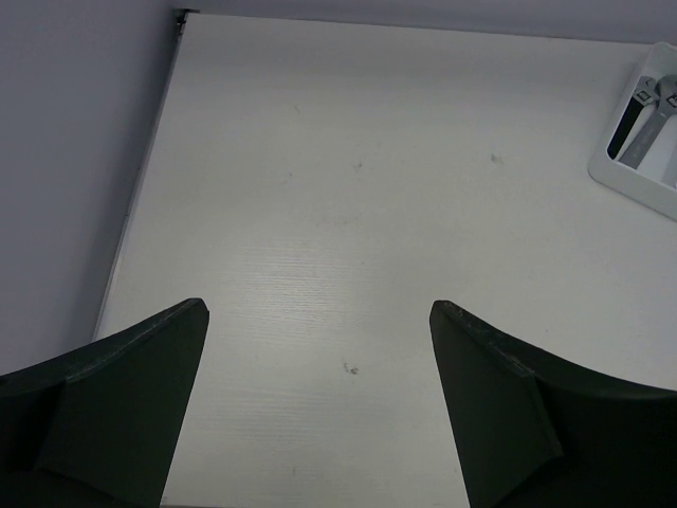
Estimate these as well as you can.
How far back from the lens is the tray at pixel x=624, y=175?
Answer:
533 millimetres.
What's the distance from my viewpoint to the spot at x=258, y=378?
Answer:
453 millimetres.
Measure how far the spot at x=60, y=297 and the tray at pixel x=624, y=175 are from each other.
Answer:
710 millimetres.
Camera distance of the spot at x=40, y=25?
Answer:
413 millimetres.
